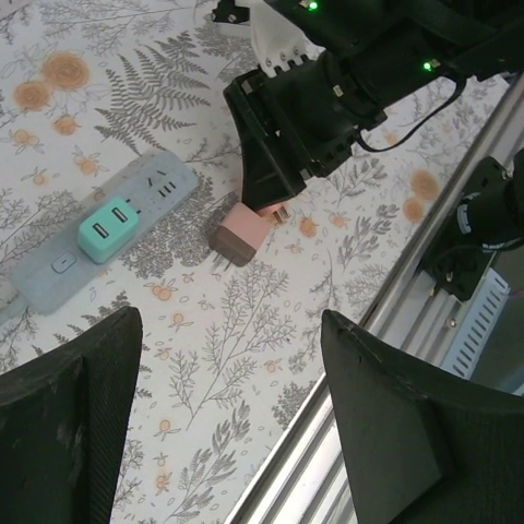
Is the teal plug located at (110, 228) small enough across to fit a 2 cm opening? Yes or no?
No
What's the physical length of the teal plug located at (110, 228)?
4.6 cm
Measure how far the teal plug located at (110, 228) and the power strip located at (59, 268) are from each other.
5.8 cm
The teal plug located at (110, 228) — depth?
30.4 cm
